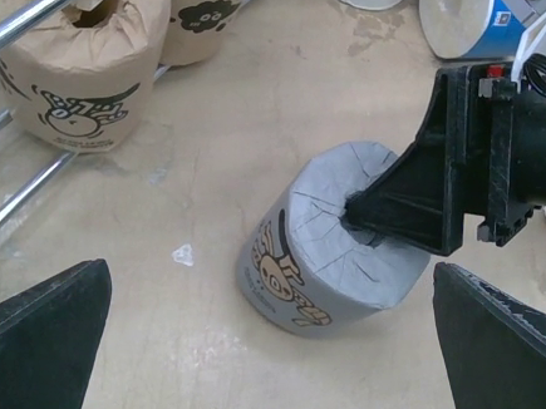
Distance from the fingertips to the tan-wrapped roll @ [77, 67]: 8 in.
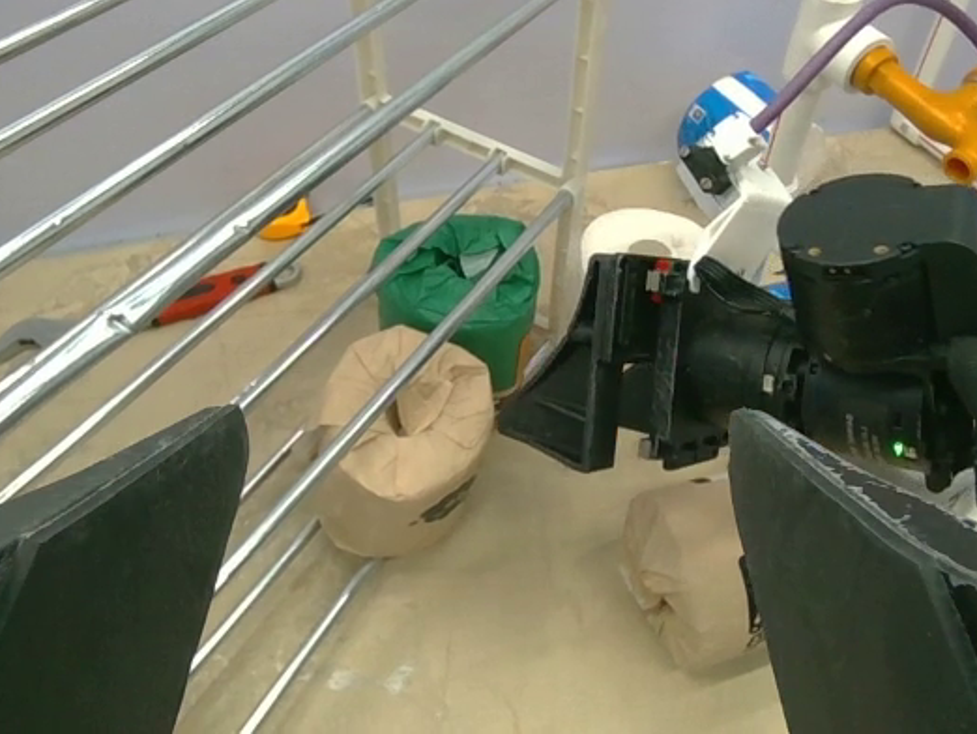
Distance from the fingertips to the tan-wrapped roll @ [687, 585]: 14 in.
